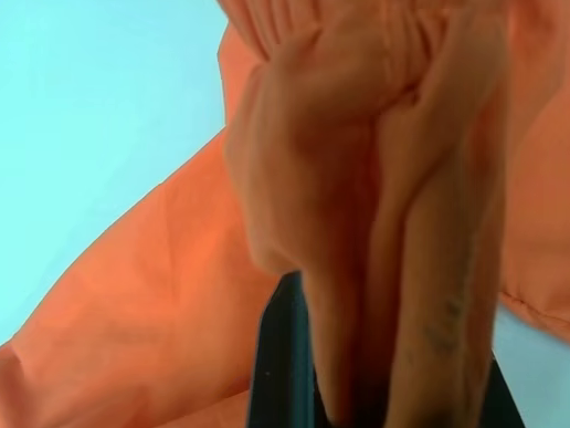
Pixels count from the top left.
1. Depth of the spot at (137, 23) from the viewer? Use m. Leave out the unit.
0.200
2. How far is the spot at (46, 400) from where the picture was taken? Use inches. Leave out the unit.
5.3
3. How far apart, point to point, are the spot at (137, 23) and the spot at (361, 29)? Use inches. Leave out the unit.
6.6
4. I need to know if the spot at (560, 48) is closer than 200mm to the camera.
Yes
